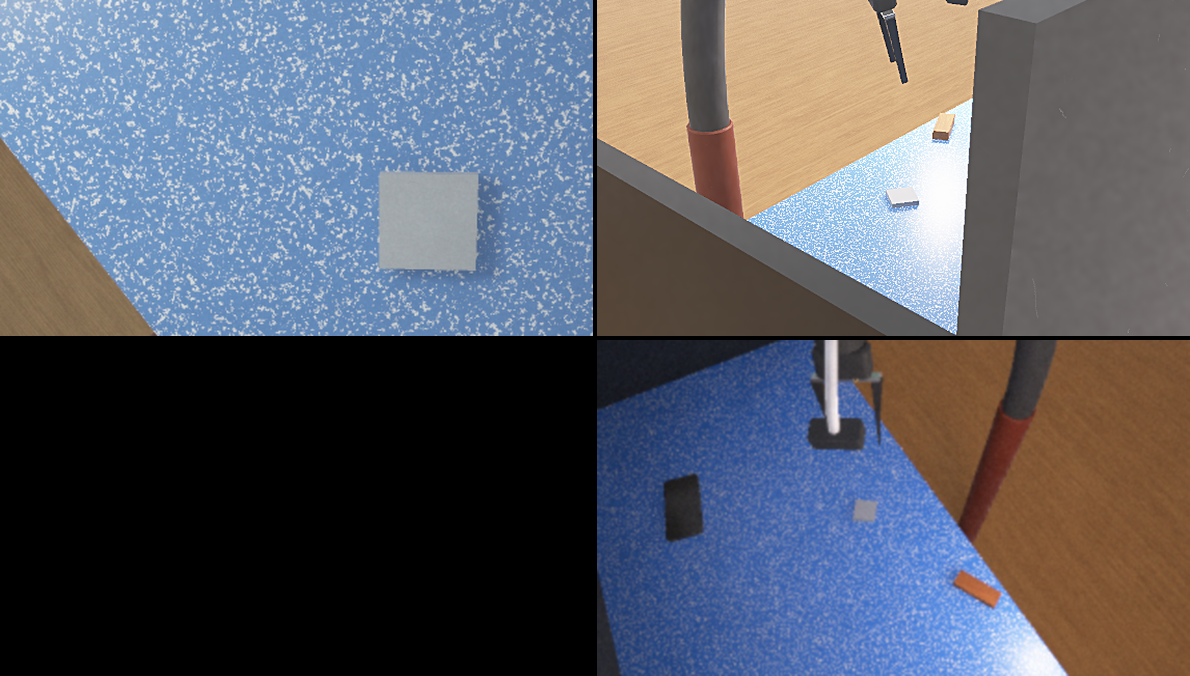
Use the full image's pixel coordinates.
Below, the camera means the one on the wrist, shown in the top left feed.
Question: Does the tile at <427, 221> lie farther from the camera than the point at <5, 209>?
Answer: no

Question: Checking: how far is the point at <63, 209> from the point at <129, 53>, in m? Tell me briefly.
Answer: Measured point to point, the point at <63, 209> and the point at <129, 53> are 0.087 m apart.

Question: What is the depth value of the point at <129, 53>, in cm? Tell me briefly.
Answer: The distance between the lens and the point at <129, 53> is 35.3 cm.

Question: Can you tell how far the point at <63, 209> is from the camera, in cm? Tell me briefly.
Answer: The camera sees the point at <63, 209> at a depth of 37.0 cm.

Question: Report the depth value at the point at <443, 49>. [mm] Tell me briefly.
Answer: In camera coordinates, the point at <443, 49> has a depth of 327 mm.

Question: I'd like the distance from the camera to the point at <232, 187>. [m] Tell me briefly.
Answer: The point at <232, 187> is at a depth of 0.353 m.

